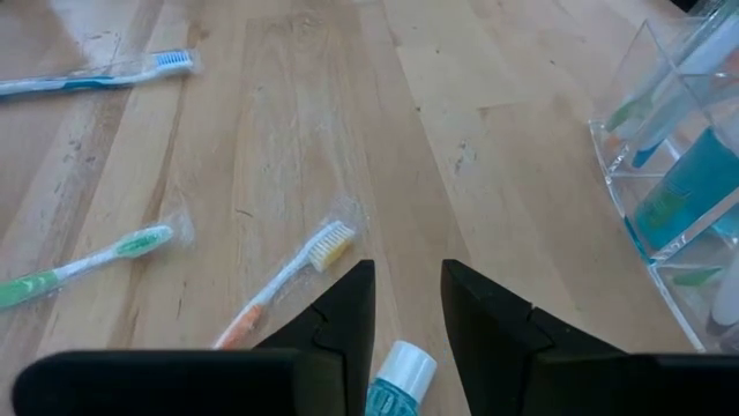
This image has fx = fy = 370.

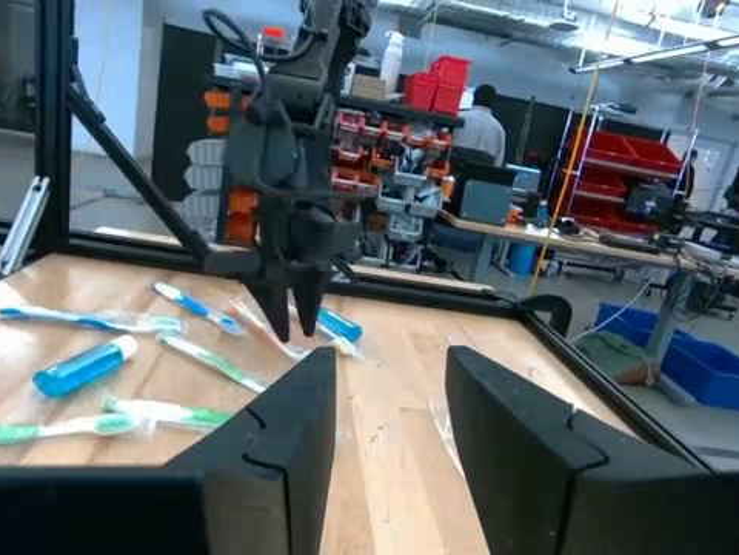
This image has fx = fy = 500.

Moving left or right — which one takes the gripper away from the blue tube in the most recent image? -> Right.
